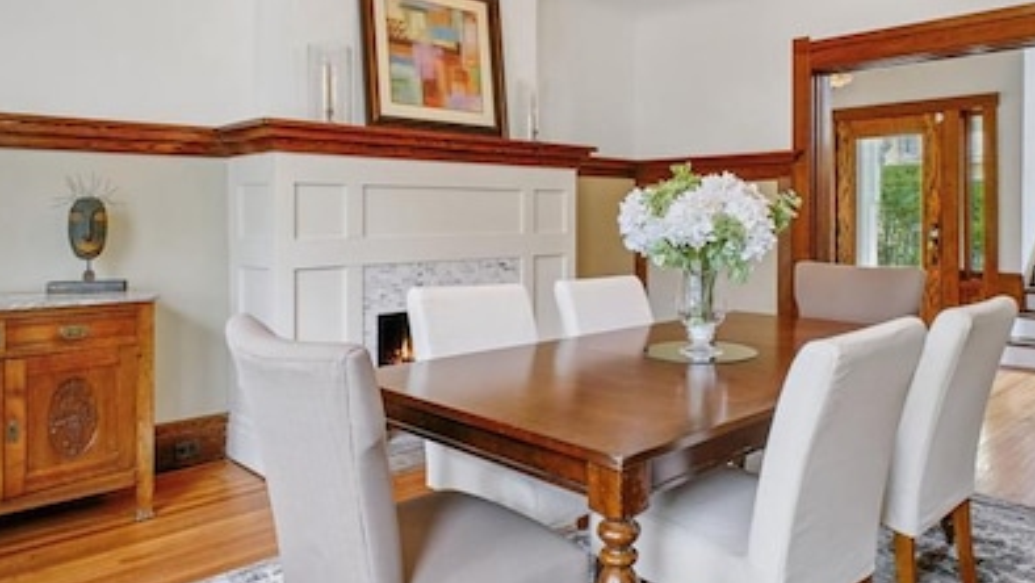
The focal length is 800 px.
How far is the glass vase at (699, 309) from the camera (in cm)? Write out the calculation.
Edge pixels: (701, 268), (701, 363)
Real span ≈ 27.3 cm
Span in pixels = 363 - 268 = 95 px
Depth = focal length · real span / span in pixels = 800 · 27.3 / 95 = 229.9 cm
